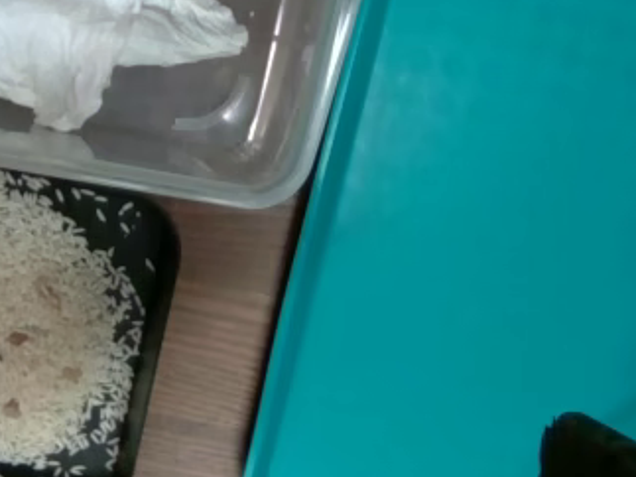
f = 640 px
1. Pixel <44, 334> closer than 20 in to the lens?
yes
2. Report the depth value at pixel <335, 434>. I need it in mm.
It's about 340 mm away.
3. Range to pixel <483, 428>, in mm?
354 mm.
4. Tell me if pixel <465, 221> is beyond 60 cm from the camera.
no
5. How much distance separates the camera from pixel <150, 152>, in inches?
Its depth is about 11.0 in.
